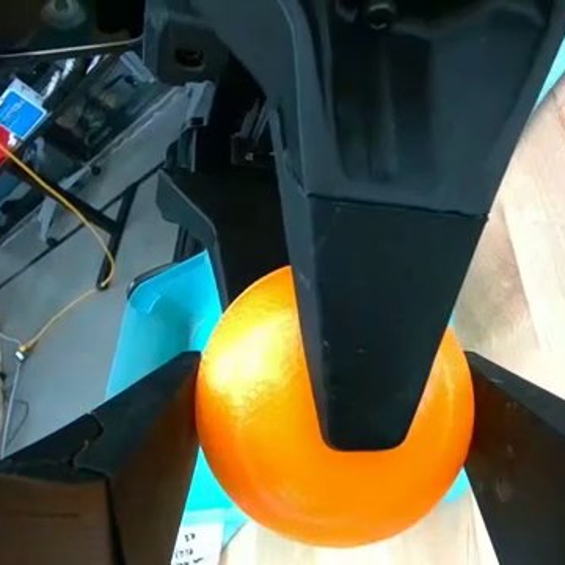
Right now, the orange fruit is 3.1 cm from the gripper tips.
